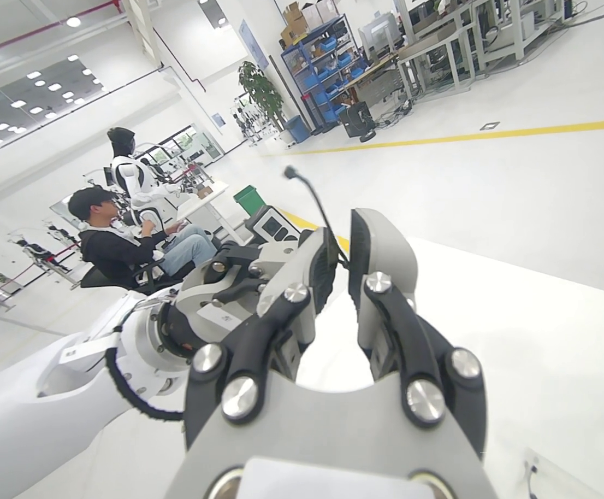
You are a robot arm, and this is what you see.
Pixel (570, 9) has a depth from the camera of 230 cm.
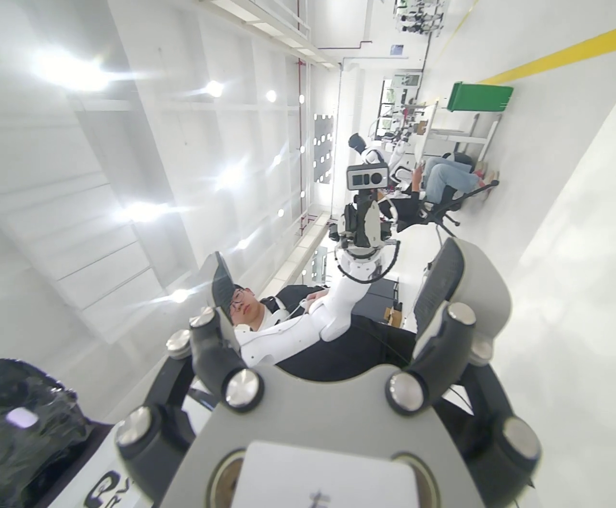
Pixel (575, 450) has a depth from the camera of 25 cm.
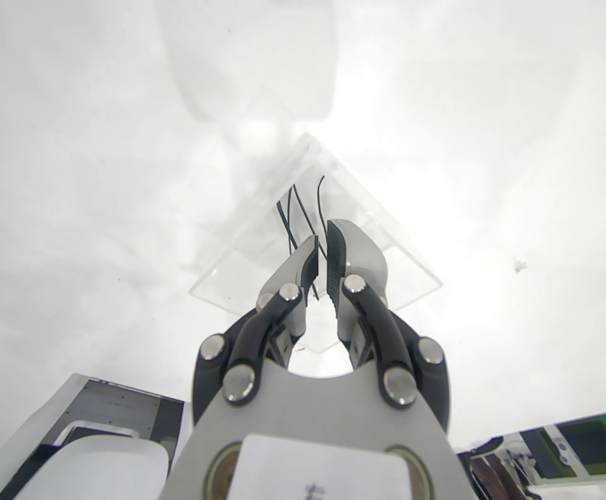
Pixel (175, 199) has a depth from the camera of 12 cm.
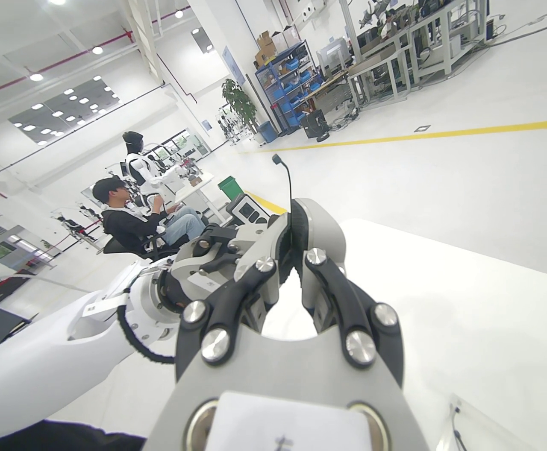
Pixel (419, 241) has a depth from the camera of 40 cm.
